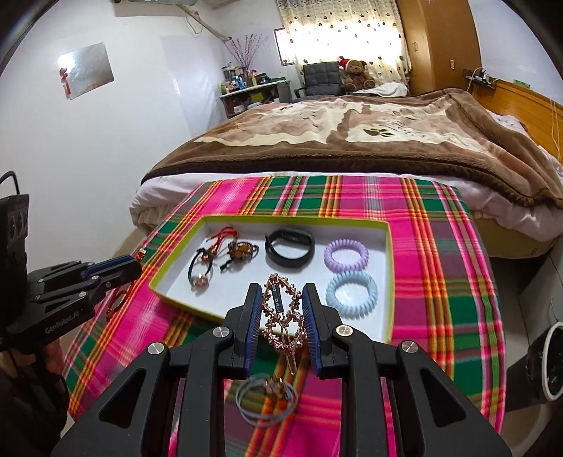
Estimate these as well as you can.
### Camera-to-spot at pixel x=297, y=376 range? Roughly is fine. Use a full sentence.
In this image, the depth of the spot at pixel x=297, y=376 is roughly 164mm.

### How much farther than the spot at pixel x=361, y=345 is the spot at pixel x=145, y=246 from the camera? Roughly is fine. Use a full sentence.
The distance from the camera to the spot at pixel x=145, y=246 exceeds that to the spot at pixel x=361, y=345 by 294mm.

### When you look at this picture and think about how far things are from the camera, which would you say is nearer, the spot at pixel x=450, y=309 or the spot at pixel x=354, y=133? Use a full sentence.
Out of the spot at pixel x=450, y=309 and the spot at pixel x=354, y=133, closest to the camera is the spot at pixel x=450, y=309.

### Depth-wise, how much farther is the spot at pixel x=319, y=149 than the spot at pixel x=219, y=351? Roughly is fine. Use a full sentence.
The camera's distance to the spot at pixel x=319, y=149 is greater than its distance to the spot at pixel x=219, y=351 by 466mm.

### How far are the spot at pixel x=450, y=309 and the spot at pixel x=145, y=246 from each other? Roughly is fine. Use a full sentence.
The 3D distance between the spot at pixel x=450, y=309 and the spot at pixel x=145, y=246 comes to 484mm.

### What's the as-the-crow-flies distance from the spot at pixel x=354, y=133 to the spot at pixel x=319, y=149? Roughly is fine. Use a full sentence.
A straight line from the spot at pixel x=354, y=133 to the spot at pixel x=319, y=149 would be 346mm long.

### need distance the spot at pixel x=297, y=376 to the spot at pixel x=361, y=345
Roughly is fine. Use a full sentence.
The distance from the spot at pixel x=297, y=376 to the spot at pixel x=361, y=345 is 130mm.

